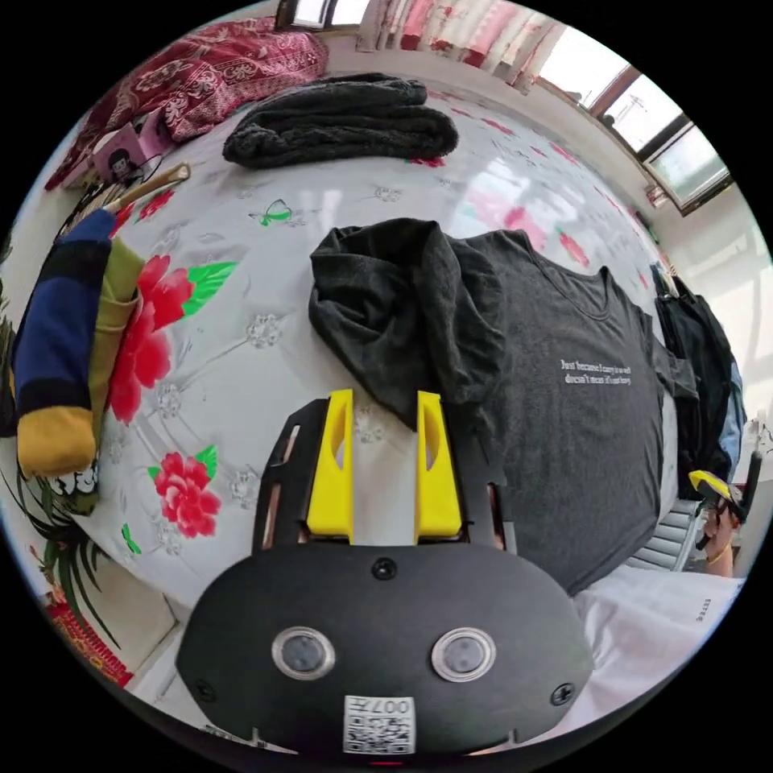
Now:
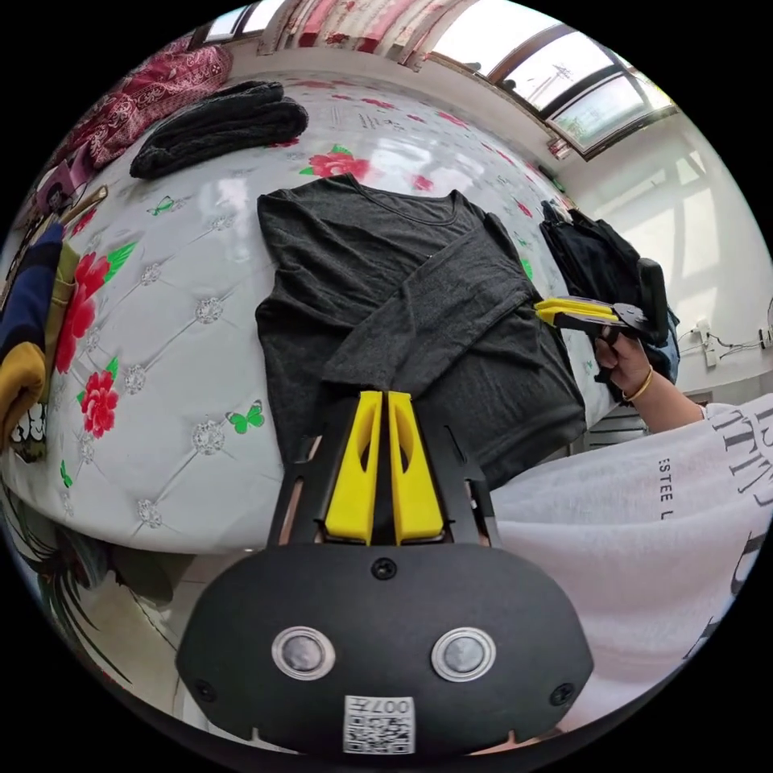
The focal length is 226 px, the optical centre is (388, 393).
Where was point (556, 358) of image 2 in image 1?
[654, 469]
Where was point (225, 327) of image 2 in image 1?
[395, 451]
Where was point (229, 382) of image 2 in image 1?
[396, 523]
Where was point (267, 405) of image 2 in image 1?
hidden
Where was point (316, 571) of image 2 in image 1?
on the gripper
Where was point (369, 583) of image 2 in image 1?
on the gripper
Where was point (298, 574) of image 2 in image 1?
on the gripper
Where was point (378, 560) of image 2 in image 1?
on the gripper
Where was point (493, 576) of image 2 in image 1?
on the gripper
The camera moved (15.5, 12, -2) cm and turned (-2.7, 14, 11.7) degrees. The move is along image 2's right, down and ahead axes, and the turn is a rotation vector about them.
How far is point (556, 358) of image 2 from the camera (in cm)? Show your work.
Match in image 1: (654, 469)
Lens distortion: too large to triangulate
Estimated depth: about 41.6 cm
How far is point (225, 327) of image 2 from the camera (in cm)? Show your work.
Match in image 1: (395, 451)
Lens distortion: too large to triangulate
Estimated depth: about 21.2 cm
